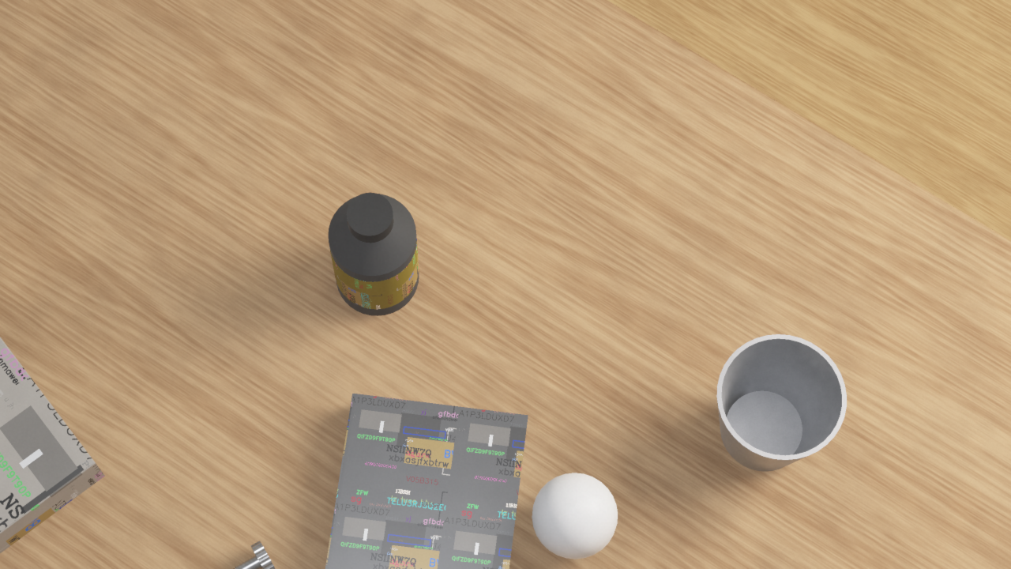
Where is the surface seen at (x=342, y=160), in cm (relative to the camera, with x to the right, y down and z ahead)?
(-11.7, -8.9, 140.4)

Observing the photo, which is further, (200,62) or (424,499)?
(200,62)

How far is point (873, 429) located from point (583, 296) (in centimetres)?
22.1

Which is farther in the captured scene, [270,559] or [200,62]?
[200,62]

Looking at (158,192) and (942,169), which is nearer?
(158,192)

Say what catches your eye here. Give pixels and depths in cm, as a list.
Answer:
- cup (779, 401): 134.8 cm

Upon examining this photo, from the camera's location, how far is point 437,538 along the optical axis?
1287mm

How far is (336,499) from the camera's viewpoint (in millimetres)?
1295

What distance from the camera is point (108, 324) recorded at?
4.463ft

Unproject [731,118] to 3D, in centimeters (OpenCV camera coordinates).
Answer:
(16.4, -12.0, 142.1)

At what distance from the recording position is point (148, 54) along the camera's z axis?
142.8 centimetres

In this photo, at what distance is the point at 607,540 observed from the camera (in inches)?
50.53

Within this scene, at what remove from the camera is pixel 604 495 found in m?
1.28

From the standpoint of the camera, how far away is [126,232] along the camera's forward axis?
1.38 m

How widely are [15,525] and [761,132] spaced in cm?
59.0

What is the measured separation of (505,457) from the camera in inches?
51.41

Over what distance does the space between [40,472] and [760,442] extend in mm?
484

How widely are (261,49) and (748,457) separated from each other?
467 millimetres
